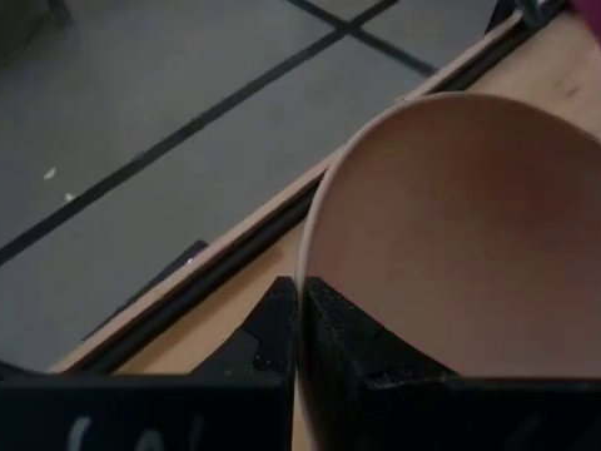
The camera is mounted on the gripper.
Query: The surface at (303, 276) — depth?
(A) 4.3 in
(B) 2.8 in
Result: (A)
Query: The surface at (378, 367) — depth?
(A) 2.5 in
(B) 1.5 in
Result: (A)
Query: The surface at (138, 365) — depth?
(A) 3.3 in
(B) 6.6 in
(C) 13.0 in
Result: (C)
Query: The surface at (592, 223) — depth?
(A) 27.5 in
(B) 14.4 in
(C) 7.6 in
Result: (C)
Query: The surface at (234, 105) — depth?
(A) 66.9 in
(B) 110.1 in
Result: (A)
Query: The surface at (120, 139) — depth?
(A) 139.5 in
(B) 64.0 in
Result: (B)
